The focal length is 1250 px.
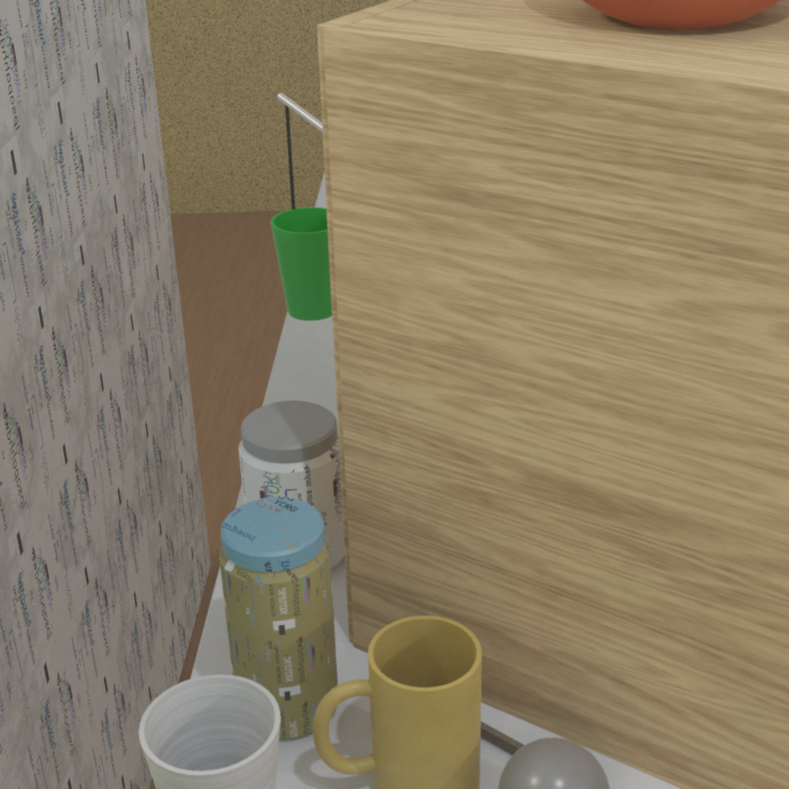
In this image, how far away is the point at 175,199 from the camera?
3844 millimetres

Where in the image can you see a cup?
(304, 261)

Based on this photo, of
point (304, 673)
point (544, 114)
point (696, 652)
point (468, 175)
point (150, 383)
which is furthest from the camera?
point (150, 383)

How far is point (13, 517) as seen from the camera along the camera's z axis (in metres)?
1.253

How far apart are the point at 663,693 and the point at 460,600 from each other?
145mm

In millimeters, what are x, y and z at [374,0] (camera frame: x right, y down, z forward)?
(-57, -1124, 3570)

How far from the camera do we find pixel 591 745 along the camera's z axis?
2.690 ft

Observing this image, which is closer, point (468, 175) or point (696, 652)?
point (468, 175)

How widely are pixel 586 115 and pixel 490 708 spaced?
0.423 meters

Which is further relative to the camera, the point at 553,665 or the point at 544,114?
the point at 553,665

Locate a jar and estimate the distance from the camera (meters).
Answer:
[280, 604], 0.776 meters

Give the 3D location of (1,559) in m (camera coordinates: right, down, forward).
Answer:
(-0.382, 0.160, 1.219)

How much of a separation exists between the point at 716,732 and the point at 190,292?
8.975ft

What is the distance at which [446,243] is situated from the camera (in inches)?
28.14

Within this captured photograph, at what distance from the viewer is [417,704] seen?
724 mm

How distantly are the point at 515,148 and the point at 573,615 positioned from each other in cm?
29.6

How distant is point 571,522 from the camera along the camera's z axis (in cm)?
75.0

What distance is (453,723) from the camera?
73.6cm

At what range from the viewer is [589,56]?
63.3cm
